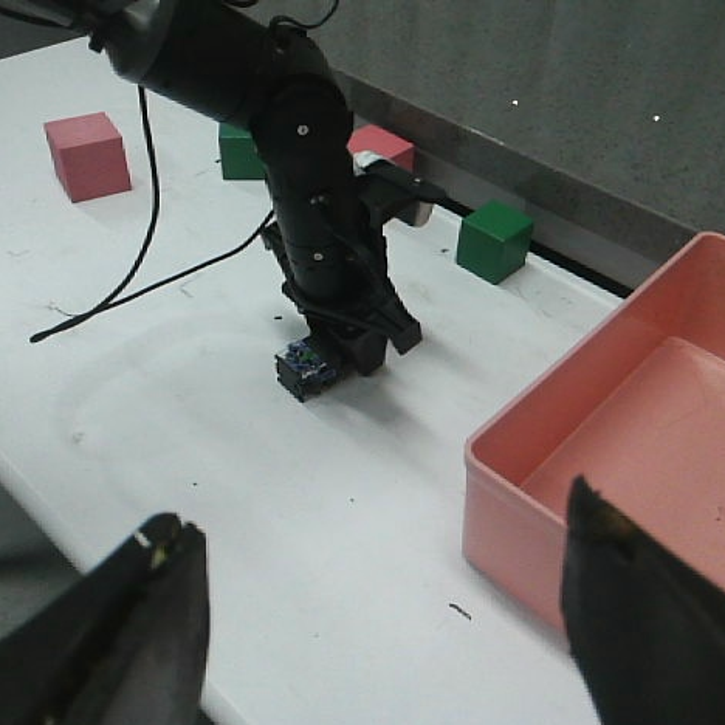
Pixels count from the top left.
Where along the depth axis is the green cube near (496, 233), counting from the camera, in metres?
0.669m
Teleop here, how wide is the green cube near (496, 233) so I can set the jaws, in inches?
2.6in
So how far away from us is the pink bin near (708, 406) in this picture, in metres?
0.586m
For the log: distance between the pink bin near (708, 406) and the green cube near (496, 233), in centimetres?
22.3cm
